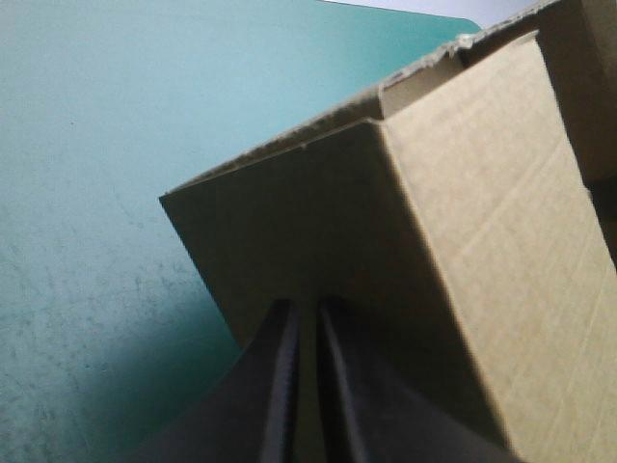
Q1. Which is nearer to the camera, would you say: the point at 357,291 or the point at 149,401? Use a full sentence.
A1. In the comparison between the point at 357,291 and the point at 149,401, the closer to the camera is the point at 357,291.

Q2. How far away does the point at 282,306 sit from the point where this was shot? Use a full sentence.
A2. The point at 282,306 is at a depth of 4.3 inches.

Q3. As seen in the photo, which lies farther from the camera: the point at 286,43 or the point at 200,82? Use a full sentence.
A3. In terms of distance to the camera, between the point at 286,43 and the point at 200,82 the larger belongs to the point at 286,43.

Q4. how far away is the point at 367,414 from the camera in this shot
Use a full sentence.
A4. The distance from the camera to the point at 367,414 comes out to 2.7 inches.

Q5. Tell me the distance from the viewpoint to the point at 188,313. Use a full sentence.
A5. The distance from the camera to the point at 188,313 comes out to 14.3 inches.

